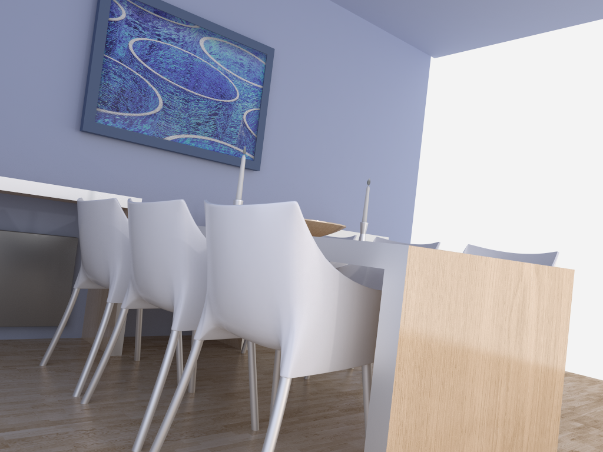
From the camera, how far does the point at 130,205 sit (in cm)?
187

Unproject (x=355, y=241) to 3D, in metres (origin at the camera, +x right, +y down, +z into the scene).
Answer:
(0.15, 0.04, 1.43)

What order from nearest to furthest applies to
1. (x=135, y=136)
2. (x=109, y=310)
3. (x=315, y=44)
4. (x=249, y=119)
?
1. (x=109, y=310)
2. (x=135, y=136)
3. (x=249, y=119)
4. (x=315, y=44)

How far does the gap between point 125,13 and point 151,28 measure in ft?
0.55

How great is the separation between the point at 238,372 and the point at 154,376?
1.49 ft

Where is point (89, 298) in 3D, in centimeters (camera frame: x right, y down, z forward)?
(-124, 43, 305)

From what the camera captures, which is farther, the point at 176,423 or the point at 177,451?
the point at 176,423

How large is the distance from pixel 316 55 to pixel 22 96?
2.22 metres

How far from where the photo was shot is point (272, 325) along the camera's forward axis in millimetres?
1323

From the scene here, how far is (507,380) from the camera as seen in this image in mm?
1650

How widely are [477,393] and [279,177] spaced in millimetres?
2680

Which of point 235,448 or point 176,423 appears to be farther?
point 176,423

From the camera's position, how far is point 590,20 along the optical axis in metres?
4.06

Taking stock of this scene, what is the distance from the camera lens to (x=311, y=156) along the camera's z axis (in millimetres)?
4182

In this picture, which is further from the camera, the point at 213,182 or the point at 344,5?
the point at 344,5

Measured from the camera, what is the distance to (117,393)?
2.13 m

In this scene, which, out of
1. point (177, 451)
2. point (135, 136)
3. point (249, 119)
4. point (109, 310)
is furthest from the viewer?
point (249, 119)

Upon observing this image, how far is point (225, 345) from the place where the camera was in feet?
10.9

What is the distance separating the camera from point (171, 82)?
330cm

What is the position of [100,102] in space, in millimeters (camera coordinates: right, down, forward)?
(-1159, -717, 3019)

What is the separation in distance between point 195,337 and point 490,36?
160 inches

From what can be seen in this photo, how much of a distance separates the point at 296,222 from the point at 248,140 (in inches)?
99.4

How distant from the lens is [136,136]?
316cm
